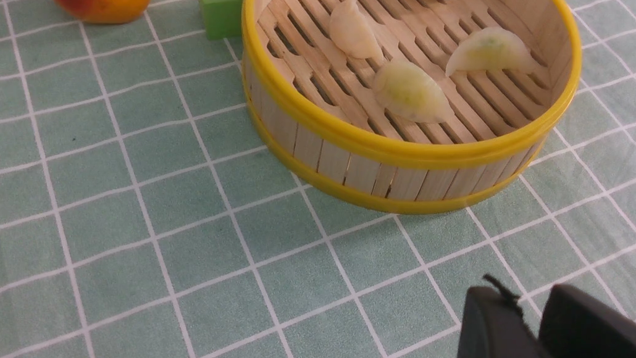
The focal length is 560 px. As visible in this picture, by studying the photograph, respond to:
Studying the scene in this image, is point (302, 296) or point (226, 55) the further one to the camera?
point (226, 55)

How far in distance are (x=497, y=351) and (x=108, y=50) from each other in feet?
1.299

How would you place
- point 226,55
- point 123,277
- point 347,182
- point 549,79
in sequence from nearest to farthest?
point 123,277, point 347,182, point 549,79, point 226,55

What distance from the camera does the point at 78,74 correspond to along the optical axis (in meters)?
0.399

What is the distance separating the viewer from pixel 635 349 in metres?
0.088

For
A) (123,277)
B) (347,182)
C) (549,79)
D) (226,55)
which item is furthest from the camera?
(226,55)

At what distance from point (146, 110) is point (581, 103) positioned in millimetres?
326

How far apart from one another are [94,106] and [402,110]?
210 millimetres

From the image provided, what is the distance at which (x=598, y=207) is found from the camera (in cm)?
37.9

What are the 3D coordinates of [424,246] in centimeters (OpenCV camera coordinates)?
(6.6, 4.2, 34.9)

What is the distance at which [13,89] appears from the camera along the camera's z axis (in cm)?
38.6

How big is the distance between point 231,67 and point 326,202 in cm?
13.4

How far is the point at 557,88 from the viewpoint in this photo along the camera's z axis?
373 millimetres

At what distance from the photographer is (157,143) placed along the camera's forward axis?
1.221ft

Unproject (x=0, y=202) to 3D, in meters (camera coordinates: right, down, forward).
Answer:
(-0.193, 0.014, 0.337)

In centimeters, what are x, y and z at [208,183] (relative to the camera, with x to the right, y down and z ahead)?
(-7.1, 0.3, 35.9)

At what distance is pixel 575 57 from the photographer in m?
0.366

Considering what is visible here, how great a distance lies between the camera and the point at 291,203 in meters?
0.357

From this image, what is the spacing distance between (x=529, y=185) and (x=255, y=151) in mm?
188

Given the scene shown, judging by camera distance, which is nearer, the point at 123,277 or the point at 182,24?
the point at 123,277

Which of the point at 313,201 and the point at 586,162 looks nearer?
the point at 313,201

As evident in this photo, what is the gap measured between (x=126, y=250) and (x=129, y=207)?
3.0cm

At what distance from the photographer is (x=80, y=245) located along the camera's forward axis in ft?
1.072
